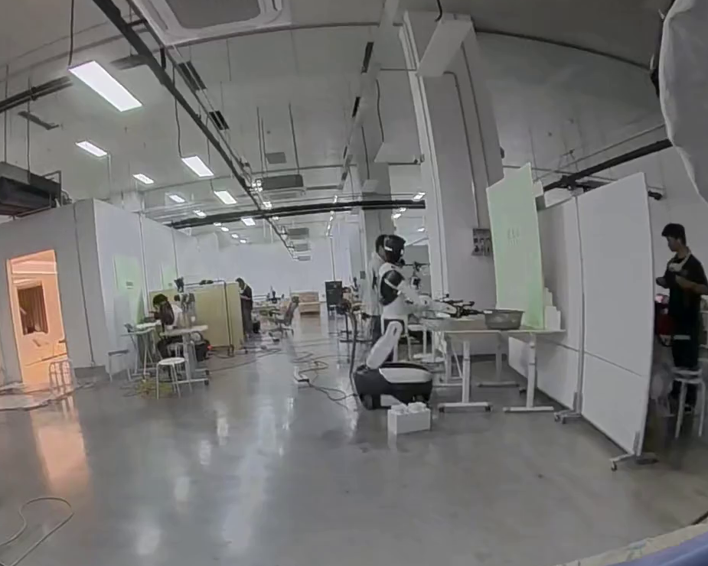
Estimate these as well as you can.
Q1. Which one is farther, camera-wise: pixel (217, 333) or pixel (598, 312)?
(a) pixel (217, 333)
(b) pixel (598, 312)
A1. (a)

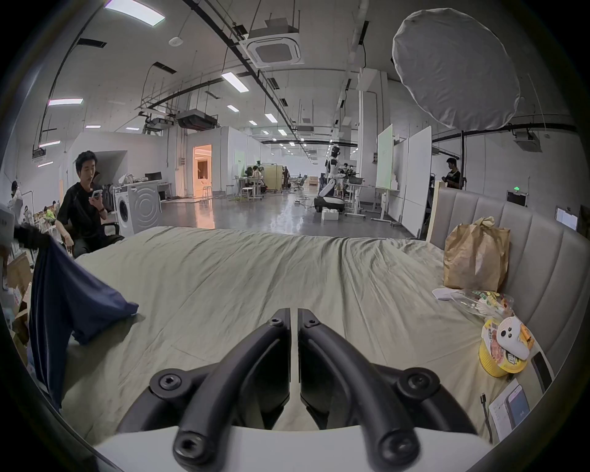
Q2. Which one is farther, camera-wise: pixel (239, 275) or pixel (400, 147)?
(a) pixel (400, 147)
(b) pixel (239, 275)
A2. (a)

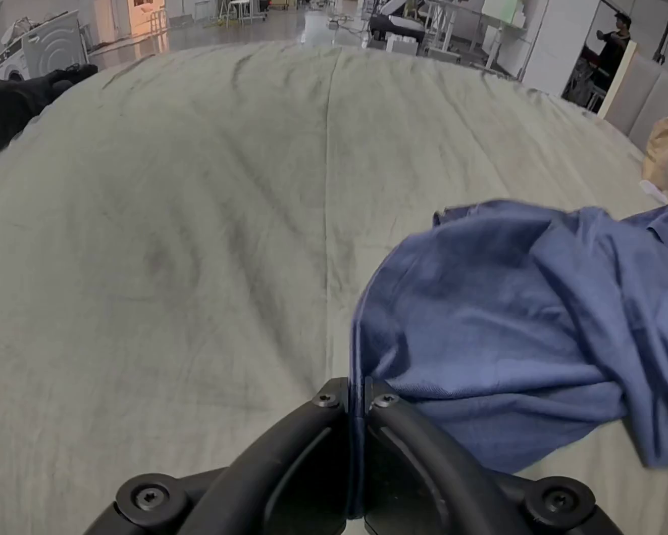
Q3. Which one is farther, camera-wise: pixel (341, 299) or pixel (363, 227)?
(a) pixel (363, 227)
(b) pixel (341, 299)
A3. (a)

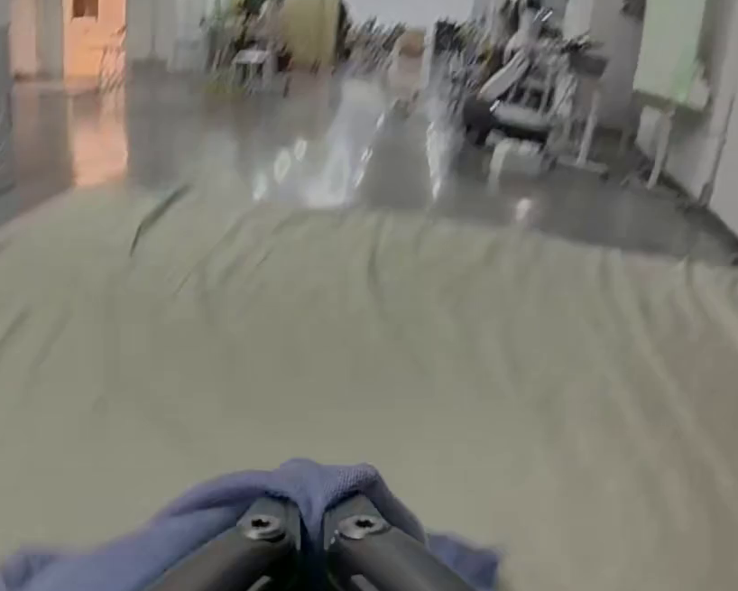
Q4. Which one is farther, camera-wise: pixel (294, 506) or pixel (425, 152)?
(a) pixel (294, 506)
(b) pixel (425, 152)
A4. (b)

